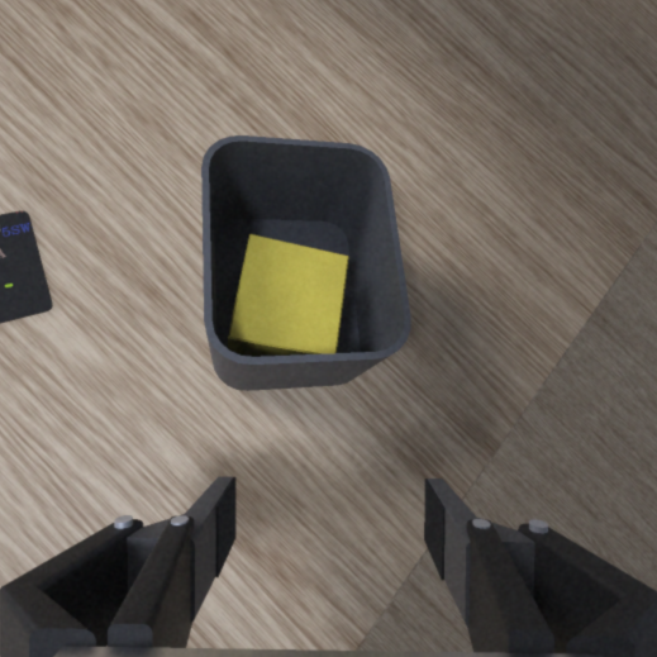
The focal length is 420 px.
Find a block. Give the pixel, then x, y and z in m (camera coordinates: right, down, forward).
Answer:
(287, 300), at (-0.017, -0.012, 0.179)

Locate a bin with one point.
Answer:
(313,214)

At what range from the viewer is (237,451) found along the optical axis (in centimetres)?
19.4

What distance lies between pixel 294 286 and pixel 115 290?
0.091 m

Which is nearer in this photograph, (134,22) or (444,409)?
(444,409)

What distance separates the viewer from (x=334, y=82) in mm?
271

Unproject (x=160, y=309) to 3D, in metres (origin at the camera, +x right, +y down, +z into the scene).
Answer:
(-0.083, -0.009, 0.206)

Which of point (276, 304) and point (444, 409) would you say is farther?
point (444, 409)

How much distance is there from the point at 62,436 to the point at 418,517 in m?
0.167

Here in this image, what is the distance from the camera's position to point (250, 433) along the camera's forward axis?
19.8 cm

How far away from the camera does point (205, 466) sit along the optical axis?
0.190 metres

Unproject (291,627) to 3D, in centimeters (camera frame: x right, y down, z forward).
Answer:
(-1.6, 12.9, 17.9)

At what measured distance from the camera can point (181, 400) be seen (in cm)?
19.6

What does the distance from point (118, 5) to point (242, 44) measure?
2.91 inches

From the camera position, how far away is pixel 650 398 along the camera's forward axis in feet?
4.532

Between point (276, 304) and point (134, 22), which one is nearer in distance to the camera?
point (276, 304)

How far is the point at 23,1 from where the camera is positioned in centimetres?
23.9

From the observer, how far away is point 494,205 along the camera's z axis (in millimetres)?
270

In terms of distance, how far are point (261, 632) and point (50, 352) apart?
0.154m
